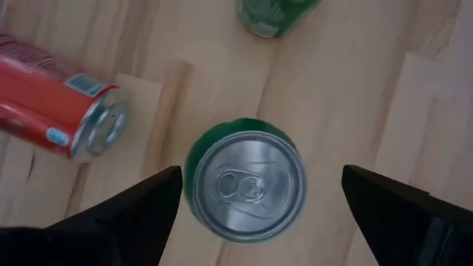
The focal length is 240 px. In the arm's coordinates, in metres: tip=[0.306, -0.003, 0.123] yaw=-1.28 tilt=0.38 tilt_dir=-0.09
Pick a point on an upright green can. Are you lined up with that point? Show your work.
Upright green can: at (247, 184)
Spot straight below the gripper: (259, 176)
Gap right in the image ≈ -0.005 m
Gap up in the image ≈ -0.004 m
Image right, in the arm's axes = (cos(yaw), sin(yaw)) = (cos(-1.28), sin(-1.28)) = (0.287, -0.958)
Image up, in the arm's axes = (-sin(yaw), cos(yaw)) = (0.958, 0.287)
Move = gap right × image right + gap up × image up = -0.005 × (0.287, -0.958) + (-0.004) × (0.958, 0.287) = (-0.005, 0.004) m
Goal = tip + move = (0.306, -0.003) + (-0.005, 0.004) = (0.301, 0.001) m
Length of the move = √((-0.005)² + 0.004²) = 0.006 m
Lined up (within 0.02 m)? 0.006 < 0.02, so yes
